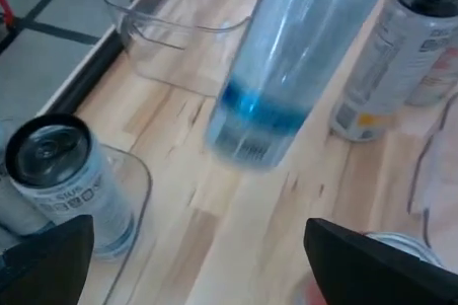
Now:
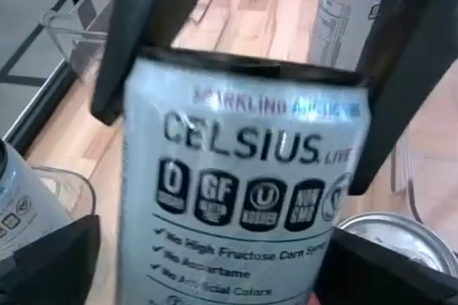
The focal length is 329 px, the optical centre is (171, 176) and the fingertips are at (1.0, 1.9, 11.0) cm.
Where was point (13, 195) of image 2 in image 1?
[93, 174]
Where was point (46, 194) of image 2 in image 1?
[112, 172]
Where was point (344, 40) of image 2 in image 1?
[391, 65]
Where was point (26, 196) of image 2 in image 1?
[100, 174]
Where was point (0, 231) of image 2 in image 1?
[78, 202]
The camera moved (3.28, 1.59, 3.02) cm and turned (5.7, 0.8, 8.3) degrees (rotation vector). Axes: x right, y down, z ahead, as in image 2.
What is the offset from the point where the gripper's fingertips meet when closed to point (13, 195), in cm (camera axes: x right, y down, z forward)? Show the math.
Match in image 1: (93, 174)
Lens distortion: small
With the camera's turn undone = (93, 174) rotated by (-5.7, -0.8, -8.3) degrees = (91, 219)
Parallax in x = 91 − 13 = 78 px
Pixels from centre = 91 − 171 = -80 px
Depth = (focal length × move right − pixels from centre × move ahead) / parallax = (329 × 3.28 − (-80) × 3.02) / 78 = (1079.12 − (-241.6)) / 78 = 1320.72 / 78 = 16.9 cm
Right of the camera = (x − centre x) × depth / focal length = (13 − 171) × 16.9 / 329 = -8.1 cm
Down from the camera = (y − centre y) × depth / focal length = (195 − 176) × 16.9 / 329 = 1.0 cm
From the fingertips = (right, down, depth) − fingertips = (-8.1, 1.0, 16.9) − (1.0, 1.9, 11.0) = (-9.1, -0.9, 5.9) cm
Would the fingertips close on that exact spot? no
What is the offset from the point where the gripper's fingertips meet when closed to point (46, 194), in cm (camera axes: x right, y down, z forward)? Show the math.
Match in image 1: (112, 172)
Lens distortion: small
With the camera's turn undone = (112, 172) rotated by (-5.7, -0.8, -8.3) degrees = (109, 214)
Parallax in x = 109 − 46 = 63 px
Pixels from centre = 109 − 171 = -62 px
Depth = (focal length × move right − pixels from centre × move ahead) / parallax = (329 × 3.28 − (-62) × 3.02) / 63 = (1079.12 − (-187.24)) / 63 = 1266.36 / 63 = 20.1 cm
Right of the camera = (x − centre x) × depth / focal length = (46 − 171) × 20.1 / 329 = -7.6 cm
Down from the camera = (y − centre y) × depth / focal length = (194 − 176) × 20.1 / 329 = 1.1 cm
From the fingertips = (right, down, depth) − fingertips = (-7.6, 1.1, 20.1) − (1.0, 1.9, 11.0) = (-8.6, -0.8, 9.1) cm
Would the fingertips close on that exact spot? no
